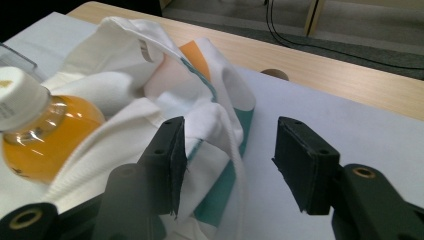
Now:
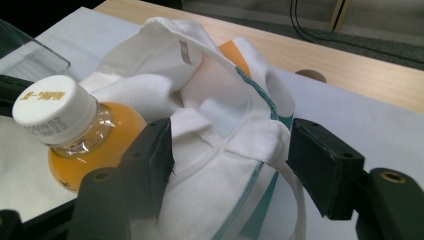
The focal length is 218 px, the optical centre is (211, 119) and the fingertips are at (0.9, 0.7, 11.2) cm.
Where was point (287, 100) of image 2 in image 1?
[246, 95]
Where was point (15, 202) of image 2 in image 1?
out of view
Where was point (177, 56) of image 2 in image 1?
[139, 55]
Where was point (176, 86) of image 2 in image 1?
[138, 83]
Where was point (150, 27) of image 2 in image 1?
[107, 26]
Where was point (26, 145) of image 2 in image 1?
out of view
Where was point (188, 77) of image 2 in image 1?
[150, 74]
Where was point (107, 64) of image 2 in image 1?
[70, 64]
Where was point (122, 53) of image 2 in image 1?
[84, 52]
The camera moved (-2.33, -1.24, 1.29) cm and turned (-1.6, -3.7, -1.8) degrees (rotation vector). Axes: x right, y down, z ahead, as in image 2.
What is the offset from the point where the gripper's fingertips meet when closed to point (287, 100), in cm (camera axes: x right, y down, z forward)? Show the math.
In image 1: (246, 95)
Lens distortion: small
Without the rotation = (246, 95) rotated by (1.6, 3.7, 1.8) degrees = (262, 90)
Shift in x = 262 - 287 = -25 px
Pixels from centre = 262 - 211 = 51 px
Depth = (focal length * move right - pixels from centre * move ahead) / shift = (218 * (-2.33) - 51 * 1.29) / (-25) = (-507.94 - 65.79) / (-25) = -573.73 / (-25) = 22.9 cm
Right of the camera = (x - centre x) * depth / focal length = (287 - 211) * 22.9 / 218 = 8.0 cm
Down from the camera = (y - centre y) * depth / focal length = (100 - 119) * 22.9 / 218 = -2.0 cm
From the fingertips = (right, down, depth) - fingertips = (8.0, -2.0, 22.9) - (0.9, 0.7, 11.2) = (7.1, -2.7, 11.7) cm
Would the fingertips close on that exact spot? no
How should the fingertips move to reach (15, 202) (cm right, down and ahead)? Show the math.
In image 1: out of view, so can't triangulate
Estimated depth: about 19.9 cm
Right of the camera = (x - centre x) * depth / focal length = (15 - 211) * 19.9 / 218 = -17.9 cm
Down from the camera = (y - centre y) * depth / focal length = (202 - 119) * 19.9 / 218 = 7.6 cm
From the fingertips = (right, down, depth) - fingertips = (-17.9, 7.6, 19.9) - (0.9, 0.7, 11.2) = (-18.8, 6.9, 8.7) cm
Would the fingertips close on that exact spot? no
